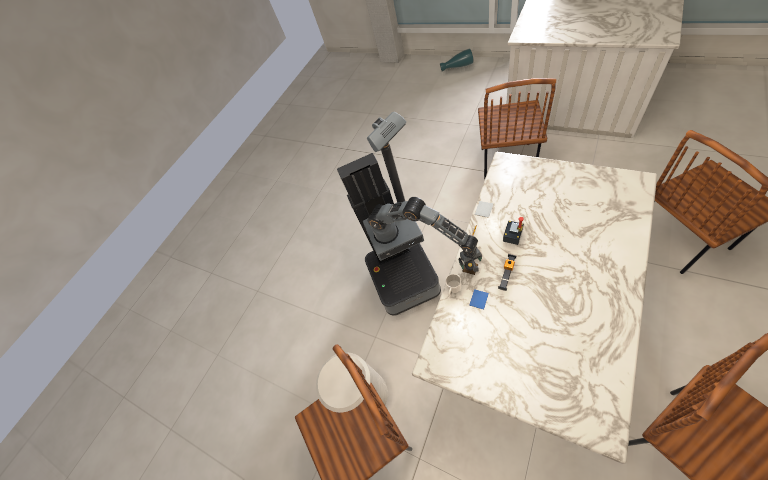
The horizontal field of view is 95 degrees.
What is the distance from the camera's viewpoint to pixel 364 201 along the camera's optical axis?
215.9 cm

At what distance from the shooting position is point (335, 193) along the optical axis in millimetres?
3618

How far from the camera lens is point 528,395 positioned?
5.357 feet

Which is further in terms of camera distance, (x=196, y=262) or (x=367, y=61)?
(x=367, y=61)

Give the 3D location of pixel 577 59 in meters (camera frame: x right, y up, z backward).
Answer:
(1.530, 1.427, -2.802)

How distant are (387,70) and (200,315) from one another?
3.61 meters

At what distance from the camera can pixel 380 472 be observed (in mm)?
2238

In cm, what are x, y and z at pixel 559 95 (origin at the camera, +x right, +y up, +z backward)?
(153.6, 126.5, -310.2)

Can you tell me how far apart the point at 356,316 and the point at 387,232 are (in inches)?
40.68

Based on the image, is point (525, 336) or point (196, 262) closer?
point (525, 336)

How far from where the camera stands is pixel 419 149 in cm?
368.4

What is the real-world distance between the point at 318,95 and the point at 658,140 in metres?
3.73

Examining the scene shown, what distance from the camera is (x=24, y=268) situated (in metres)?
3.45

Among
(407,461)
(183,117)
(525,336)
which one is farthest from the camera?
(183,117)

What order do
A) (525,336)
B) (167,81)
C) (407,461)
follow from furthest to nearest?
1. (167,81)
2. (407,461)
3. (525,336)

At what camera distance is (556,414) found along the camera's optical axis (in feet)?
5.15

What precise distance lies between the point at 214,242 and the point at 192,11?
2.93 metres

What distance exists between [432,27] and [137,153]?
3747 mm

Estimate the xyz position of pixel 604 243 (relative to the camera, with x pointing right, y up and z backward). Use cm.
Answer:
(120.5, -1.9, -193.6)

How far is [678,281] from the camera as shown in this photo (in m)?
2.44

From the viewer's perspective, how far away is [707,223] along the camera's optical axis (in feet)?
6.99

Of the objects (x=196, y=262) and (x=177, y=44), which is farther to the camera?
(x=177, y=44)

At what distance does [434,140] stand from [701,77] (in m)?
2.55
